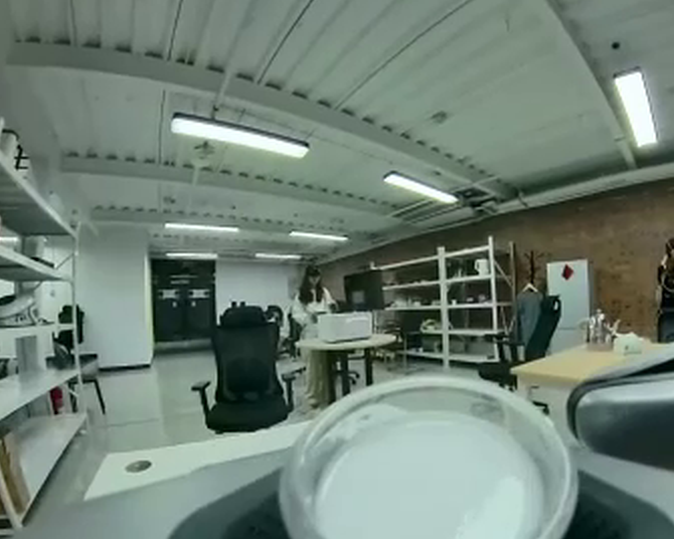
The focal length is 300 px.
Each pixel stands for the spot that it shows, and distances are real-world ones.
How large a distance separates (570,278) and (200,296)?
16.265 ft

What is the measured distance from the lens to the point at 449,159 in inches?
102.26

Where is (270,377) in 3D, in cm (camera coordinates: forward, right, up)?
(163.6, -37.7, -57.2)

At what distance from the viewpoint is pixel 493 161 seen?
101.55 inches

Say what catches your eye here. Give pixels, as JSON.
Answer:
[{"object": "cup", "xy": [429, 511]}]

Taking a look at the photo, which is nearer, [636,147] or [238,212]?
[636,147]

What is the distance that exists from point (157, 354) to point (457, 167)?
15.762 ft

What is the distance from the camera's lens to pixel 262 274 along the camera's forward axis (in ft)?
16.84

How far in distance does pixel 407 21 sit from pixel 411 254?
11.405 ft

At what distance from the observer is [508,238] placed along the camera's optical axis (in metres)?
3.14

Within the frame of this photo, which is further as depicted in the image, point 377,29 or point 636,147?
point 636,147

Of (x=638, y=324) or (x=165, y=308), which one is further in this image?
(x=165, y=308)

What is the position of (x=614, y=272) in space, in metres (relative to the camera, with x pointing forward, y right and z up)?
(2.083, 2.577, 0.030)

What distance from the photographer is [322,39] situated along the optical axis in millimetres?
1463

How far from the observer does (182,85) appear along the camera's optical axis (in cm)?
157.5

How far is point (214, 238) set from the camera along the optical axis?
471.9 centimetres

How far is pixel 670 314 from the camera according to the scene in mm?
1201

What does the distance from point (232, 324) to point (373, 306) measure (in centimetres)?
232.6
